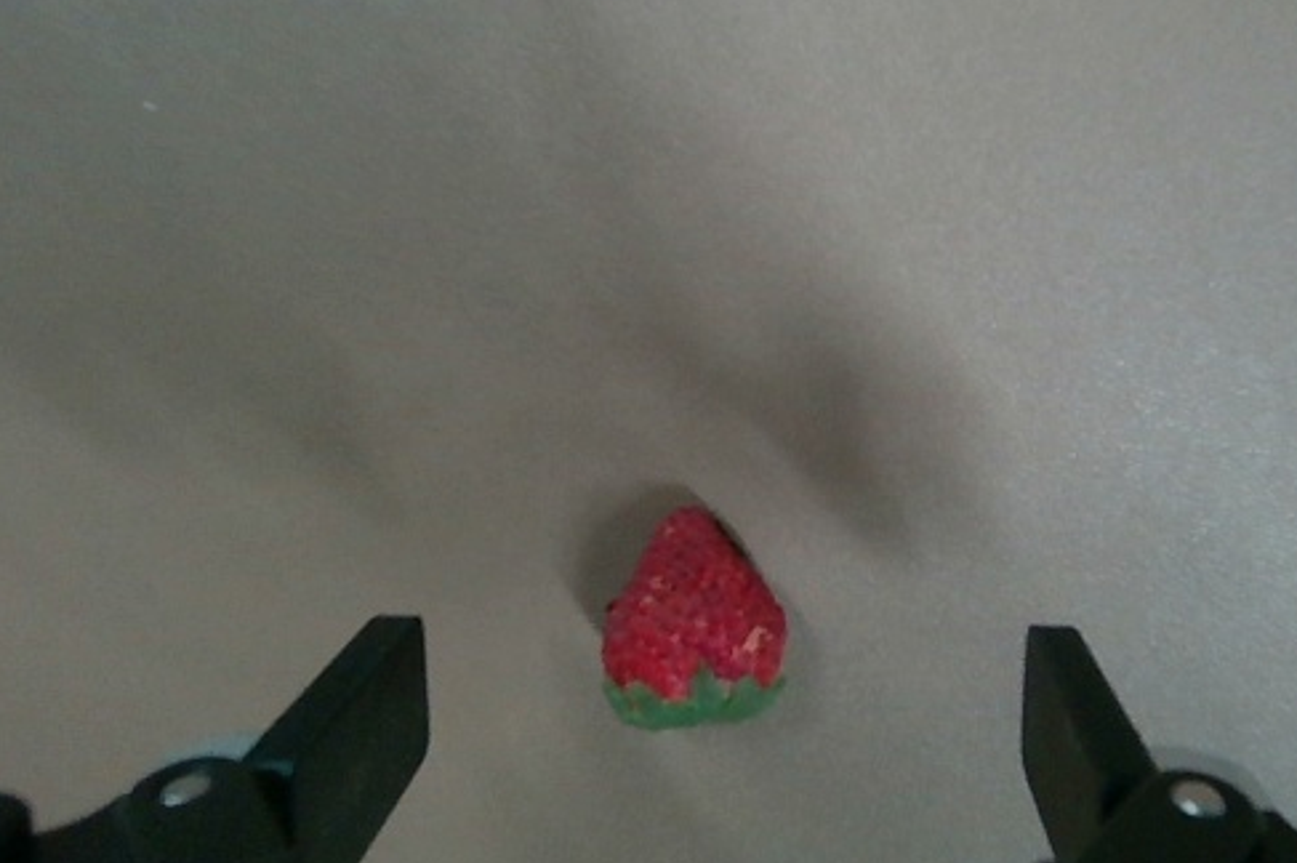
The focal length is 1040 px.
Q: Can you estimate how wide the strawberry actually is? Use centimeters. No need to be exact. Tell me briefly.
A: Looks like 3 cm.
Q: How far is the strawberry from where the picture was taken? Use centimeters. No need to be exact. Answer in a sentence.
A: Its depth is about 17 cm.
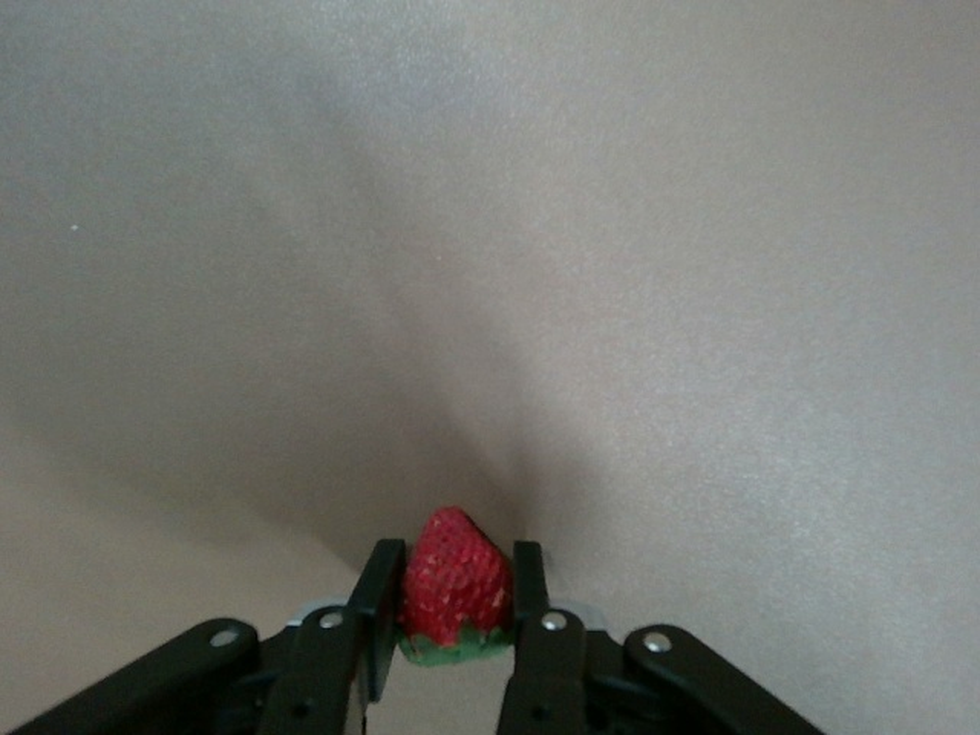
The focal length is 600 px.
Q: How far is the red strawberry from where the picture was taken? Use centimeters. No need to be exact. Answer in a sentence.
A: Its depth is about 14 cm.
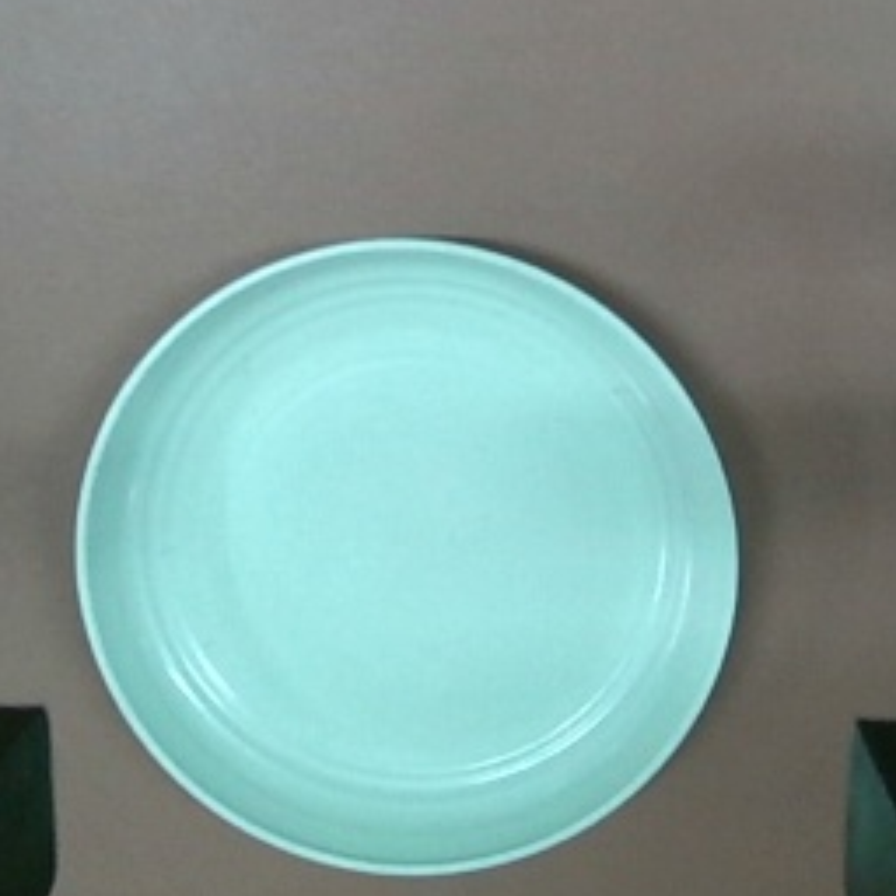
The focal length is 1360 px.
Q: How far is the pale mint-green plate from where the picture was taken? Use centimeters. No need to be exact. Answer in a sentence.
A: Its depth is about 43 cm.
